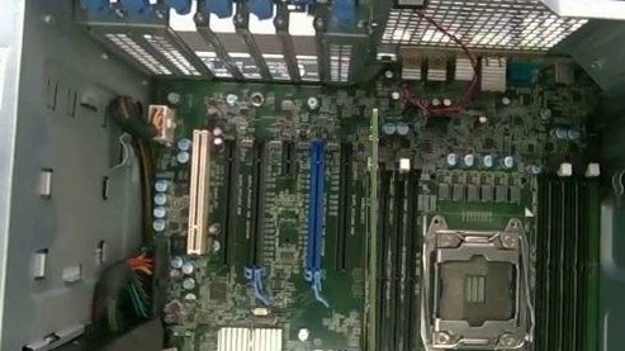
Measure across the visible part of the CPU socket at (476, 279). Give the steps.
True size ≈ 8.2 cm
Edge pixels: (476, 232), (476, 349)
Size in the image = 349 − 232 = 117 px
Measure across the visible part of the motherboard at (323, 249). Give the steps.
True size ≈ 30.3 cm
Edge pixels: (171, 249), (595, 249)
Size in the image = 595 − 171 = 424 px
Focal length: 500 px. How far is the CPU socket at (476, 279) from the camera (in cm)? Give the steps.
Depth = focal length × true size / size in the image = 500 × 8.2 / 117 = 35.0 cm
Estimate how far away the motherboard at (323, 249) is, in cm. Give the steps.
Depth = focal length × true size / size in the image = 500 × 30.3 / 424 = 35.7 cm
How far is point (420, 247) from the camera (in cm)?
35.5
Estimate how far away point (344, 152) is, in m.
0.355
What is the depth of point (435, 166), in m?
0.360
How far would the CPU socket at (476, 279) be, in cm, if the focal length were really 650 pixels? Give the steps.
Depth = focal length × true size / size in the image = 650 × 8.2 / 117 = 45.6 cm
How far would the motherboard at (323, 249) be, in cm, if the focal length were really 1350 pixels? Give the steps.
Depth = focal length × true size / size in the image = 1350 × 30.3 / 424 = 96.5 cm
